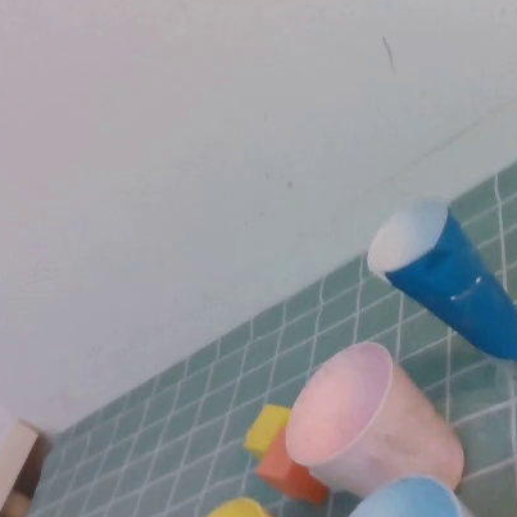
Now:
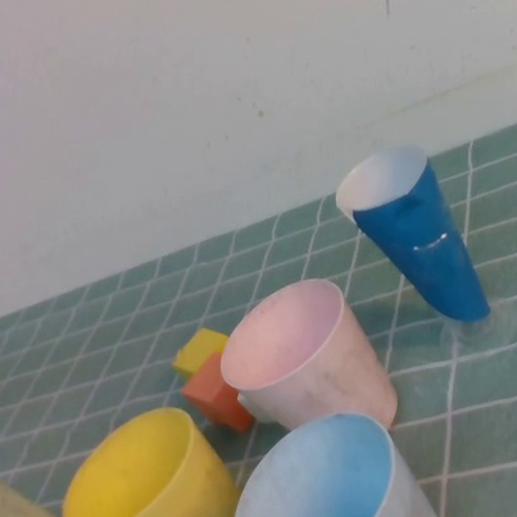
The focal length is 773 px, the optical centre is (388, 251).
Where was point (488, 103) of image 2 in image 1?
[505, 135]
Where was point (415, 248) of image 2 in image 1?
[451, 297]
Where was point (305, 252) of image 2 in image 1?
[354, 311]
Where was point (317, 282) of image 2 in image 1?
[365, 345]
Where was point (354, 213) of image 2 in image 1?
[387, 274]
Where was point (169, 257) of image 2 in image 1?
[228, 336]
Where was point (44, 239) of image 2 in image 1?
[109, 339]
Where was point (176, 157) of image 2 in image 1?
[217, 240]
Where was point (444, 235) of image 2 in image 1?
[478, 279]
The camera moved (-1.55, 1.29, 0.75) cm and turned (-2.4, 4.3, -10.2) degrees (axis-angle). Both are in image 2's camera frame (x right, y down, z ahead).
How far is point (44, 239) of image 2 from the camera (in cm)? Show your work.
Same point in image 1: (109, 339)
Lens distortion: small
Without the rotation = (109, 339) rotated by (2.4, -4.3, 10.2) degrees = (34, 251)
Parallax in y = 251 - 239 = 12 px
Pixels from centre = 251 - 251 = 0 px
Depth = (focal length * move down - pixels from centre * move ahead) / parallax = (773 * 1.29 - 0 * 0.75) / 12 = (997.17 - 0) / 12 = 997.17 / 12 = 83.1 cm
